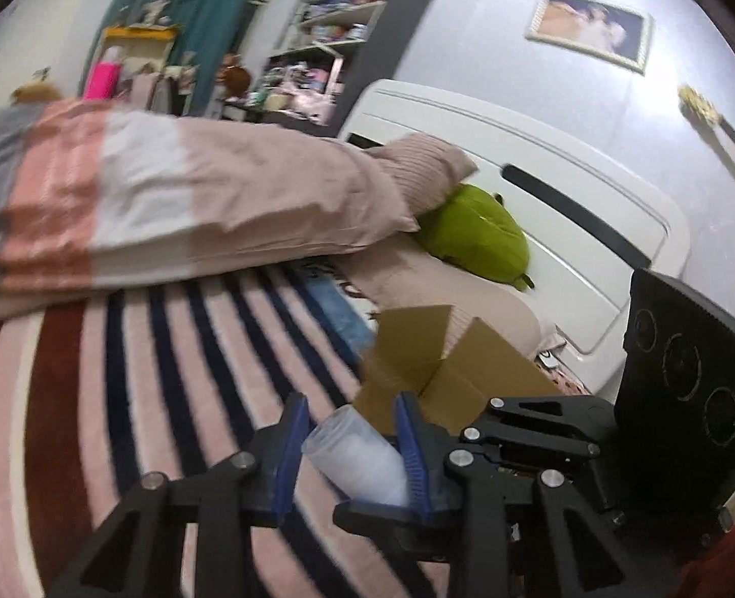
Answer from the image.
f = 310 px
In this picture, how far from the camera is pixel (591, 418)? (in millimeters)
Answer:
I'd say 122 mm.
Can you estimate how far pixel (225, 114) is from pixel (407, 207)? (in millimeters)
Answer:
About 1841 mm, straight-line.
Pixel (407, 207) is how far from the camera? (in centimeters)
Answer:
65.8 cm from the camera.
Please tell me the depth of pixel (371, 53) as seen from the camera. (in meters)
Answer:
Roughly 1.198 m.
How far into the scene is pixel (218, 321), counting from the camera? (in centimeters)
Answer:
Depth: 42.5 cm.
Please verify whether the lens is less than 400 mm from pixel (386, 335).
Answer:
Yes.
